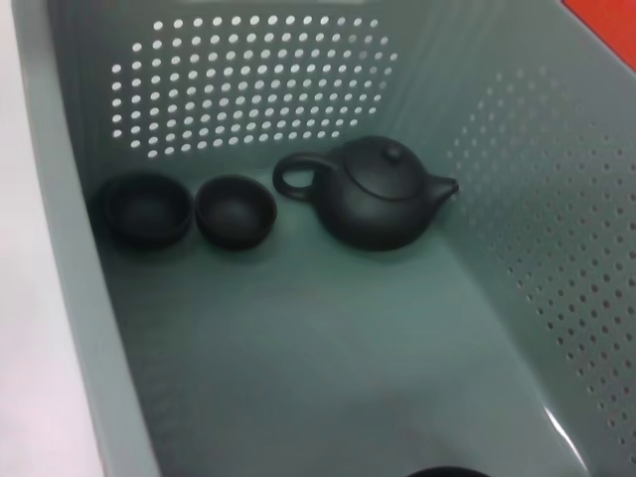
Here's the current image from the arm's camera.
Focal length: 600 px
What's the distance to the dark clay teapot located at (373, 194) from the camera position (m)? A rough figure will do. It's 0.36 metres away.
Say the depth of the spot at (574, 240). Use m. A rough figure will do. That's 0.32 metres.
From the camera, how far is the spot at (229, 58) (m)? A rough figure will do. I'd say 0.32 metres.
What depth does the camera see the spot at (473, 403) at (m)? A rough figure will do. I'd say 0.34 metres.
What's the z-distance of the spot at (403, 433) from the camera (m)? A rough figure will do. The depth is 0.32 metres.
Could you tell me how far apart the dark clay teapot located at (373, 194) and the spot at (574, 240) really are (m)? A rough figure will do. That's roughly 0.11 metres.
